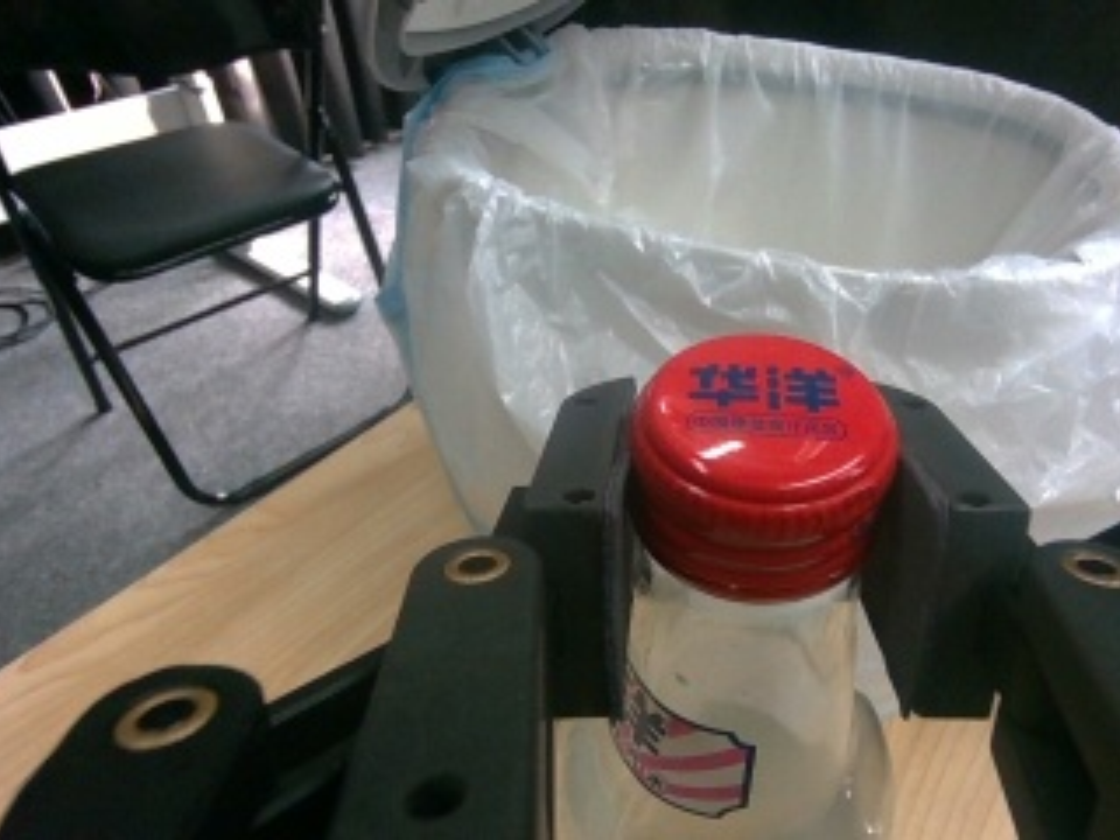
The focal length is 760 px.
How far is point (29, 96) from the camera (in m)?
1.432
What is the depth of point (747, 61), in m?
0.313
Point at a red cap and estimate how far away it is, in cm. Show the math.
Pixel: (761, 425)
Edges: (635, 469), (894, 469)
Span in pixels = 894 - 635 = 259 px
True span ~ 2.9 cm
Distance from the camera = focal length * true span / span in pixels = 760 * 2.9 / 259 = 8.5 cm
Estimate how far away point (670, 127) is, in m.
0.321
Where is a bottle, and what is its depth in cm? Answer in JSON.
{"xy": [740, 754], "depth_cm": 9.5}
